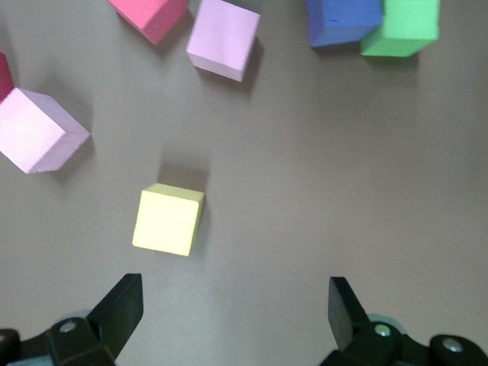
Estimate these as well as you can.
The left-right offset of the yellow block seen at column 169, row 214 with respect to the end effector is 8.1 cm left.
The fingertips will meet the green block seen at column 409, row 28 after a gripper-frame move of 17.3 cm right, 20.1 cm up and 18.9 cm forward.
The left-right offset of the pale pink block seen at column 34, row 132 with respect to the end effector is 21.4 cm left.
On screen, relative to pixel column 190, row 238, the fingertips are lower.
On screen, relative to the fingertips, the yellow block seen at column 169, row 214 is higher.
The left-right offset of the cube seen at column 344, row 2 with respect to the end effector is 10.2 cm right.
